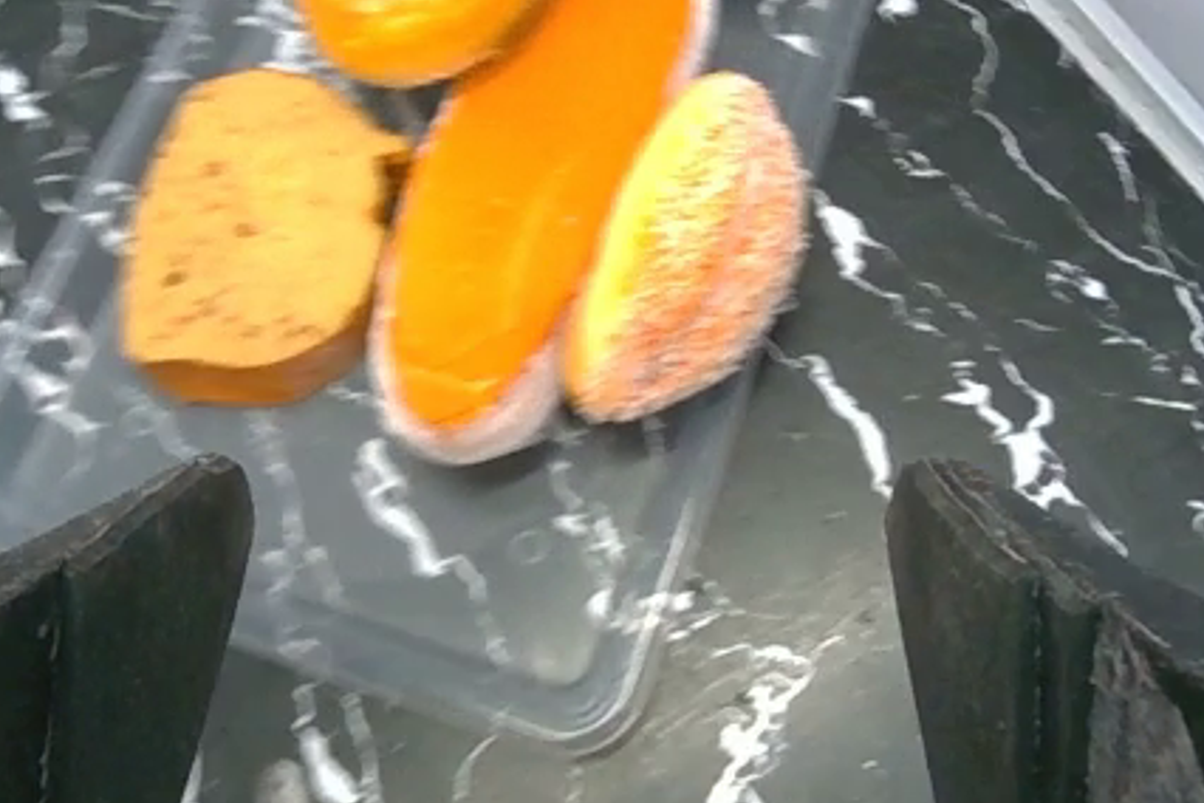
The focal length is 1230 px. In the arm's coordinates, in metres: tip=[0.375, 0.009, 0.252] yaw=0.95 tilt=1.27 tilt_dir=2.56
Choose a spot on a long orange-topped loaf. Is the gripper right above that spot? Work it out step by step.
Long orange-topped loaf: at (546, 122)
Where the gripper would land: (686, 698)
Error right in the picture ≈ -0.037 m
Error up in the picture ≈ 0.175 m
Picture right, in the arm's axes = (cos(yaw), sin(yaw)) = (cos(0.95), sin(0.95)) = (0.582, 0.813)
Picture up, in the arm's axes = (-sin(yaw), cos(yaw)) = (-0.813, 0.582)
Move = error right × picture right + error up × picture up = -0.037 × (0.582, 0.813) + 0.175 × (-0.813, 0.582) = (-0.164, 0.072) m
Target = tip + move = (0.375, 0.009) + (-0.164, 0.072) = (0.211, 0.081) m
Length of the move = √((-0.164)² + 0.072²) = 0.179 m
Lined up (within 0.02 m)? 0.179 ≥ 0.02, so no
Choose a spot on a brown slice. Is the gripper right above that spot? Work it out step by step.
Brown slice: at (269, 179)
Where the gripper would land: (686, 698)
Error right in the picture ≈ -0.136 m
Error up in the picture ≈ 0.172 m
Picture right, in the arm's axes = (cos(yaw), sin(yaw)) = (cos(0.95), sin(0.95)) = (0.582, 0.813)
Picture up, in the arm's axes = (-sin(yaw), cos(yaw)) = (-0.813, 0.582)
Move = error right × picture right + error up × picture up = -0.136 × (0.582, 0.813) + 0.172 × (-0.813, 0.582) = (-0.219, -0.010) m
Target = tip + move = (0.375, 0.009) + (-0.219, -0.010) = (0.156, -0.001) m
Length of the move = √((-0.219)² + (-0.010)²) = 0.219 m
Lined up (within 0.02 m)? 0.219 ≥ 0.02, so no
